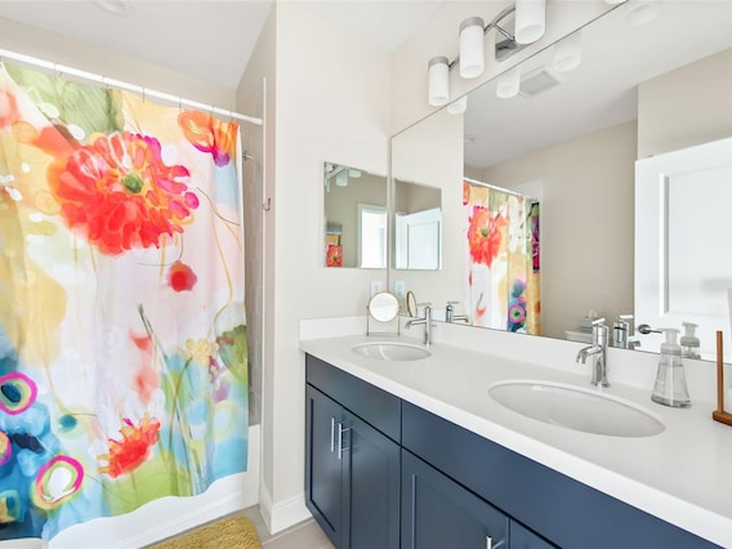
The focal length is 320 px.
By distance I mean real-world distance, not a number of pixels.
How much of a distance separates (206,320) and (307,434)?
734mm

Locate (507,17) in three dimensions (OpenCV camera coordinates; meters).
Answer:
(0.58, -1.04, 1.24)

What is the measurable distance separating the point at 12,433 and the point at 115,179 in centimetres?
99

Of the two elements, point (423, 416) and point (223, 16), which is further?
point (223, 16)

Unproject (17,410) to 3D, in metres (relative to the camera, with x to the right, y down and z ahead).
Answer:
(-1.24, 0.49, 1.21)

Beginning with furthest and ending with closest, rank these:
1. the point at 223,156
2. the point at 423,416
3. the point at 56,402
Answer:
the point at 223,156
the point at 56,402
the point at 423,416

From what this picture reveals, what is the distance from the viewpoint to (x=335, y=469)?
1.31m

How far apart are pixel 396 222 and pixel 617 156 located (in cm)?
114

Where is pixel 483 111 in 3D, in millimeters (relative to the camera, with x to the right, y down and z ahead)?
(535, -731, 1384)

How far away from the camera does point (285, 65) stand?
5.16 ft

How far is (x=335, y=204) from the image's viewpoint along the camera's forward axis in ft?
5.64

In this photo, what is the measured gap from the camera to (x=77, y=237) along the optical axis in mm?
1290

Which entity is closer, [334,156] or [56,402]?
[56,402]

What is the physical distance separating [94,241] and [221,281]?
0.48 metres

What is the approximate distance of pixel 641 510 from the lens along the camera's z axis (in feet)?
1.56

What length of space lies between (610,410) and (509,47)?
4.44ft

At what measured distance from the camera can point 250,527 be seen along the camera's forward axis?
59.8 inches

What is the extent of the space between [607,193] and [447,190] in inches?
29.8

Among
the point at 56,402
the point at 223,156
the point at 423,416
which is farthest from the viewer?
the point at 223,156

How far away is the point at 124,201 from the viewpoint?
137cm

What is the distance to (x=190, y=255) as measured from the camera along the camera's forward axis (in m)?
1.50

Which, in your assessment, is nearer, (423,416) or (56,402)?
(423,416)

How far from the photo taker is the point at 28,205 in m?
1.22
